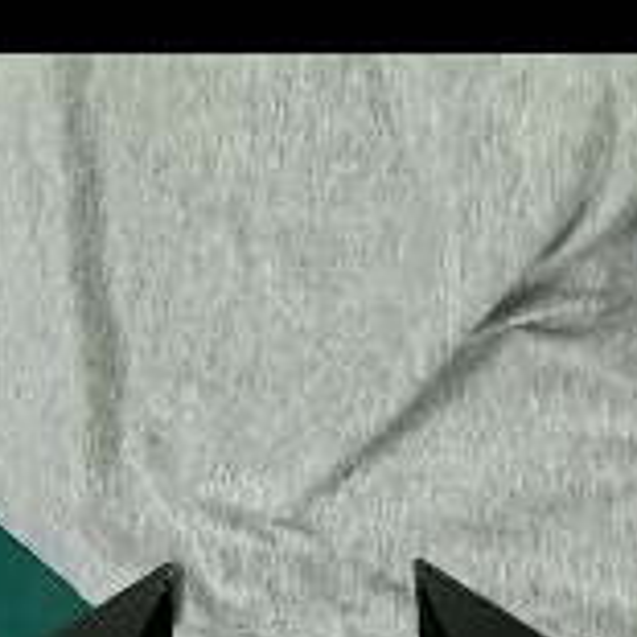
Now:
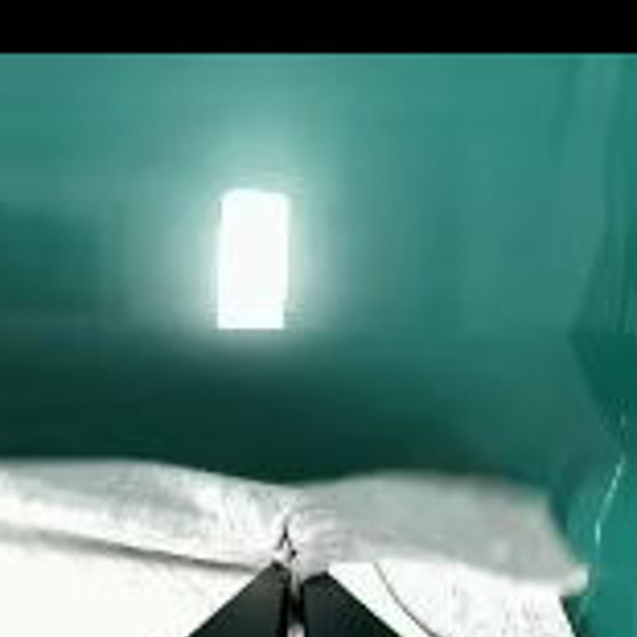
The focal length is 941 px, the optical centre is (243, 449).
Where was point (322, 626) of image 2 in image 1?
on the gripper
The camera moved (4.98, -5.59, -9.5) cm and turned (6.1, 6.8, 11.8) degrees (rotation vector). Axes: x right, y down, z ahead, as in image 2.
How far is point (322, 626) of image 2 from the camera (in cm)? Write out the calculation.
In image 1: it moves with the camera, so can't triangulate
Depth by eye ≈ 14.0 cm
